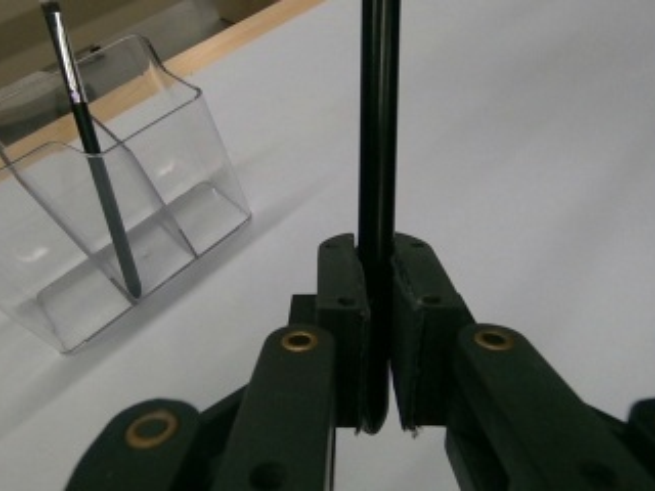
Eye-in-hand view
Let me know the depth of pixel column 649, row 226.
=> 21.9 centimeters.
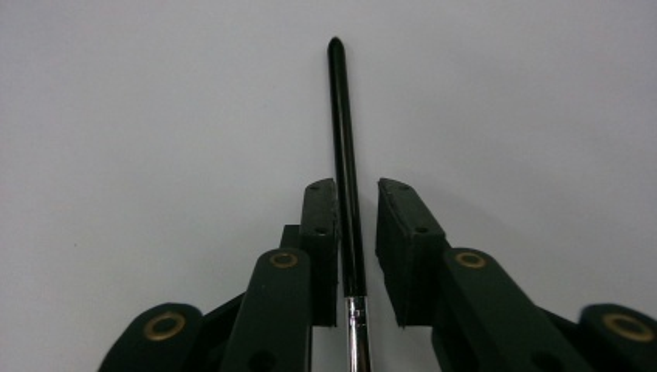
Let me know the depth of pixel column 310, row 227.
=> 7.5 centimeters.
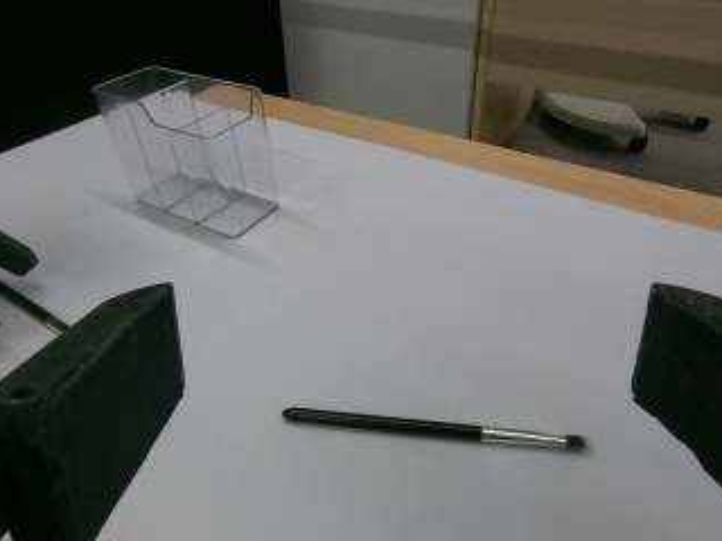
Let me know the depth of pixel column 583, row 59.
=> 127.7 centimeters.
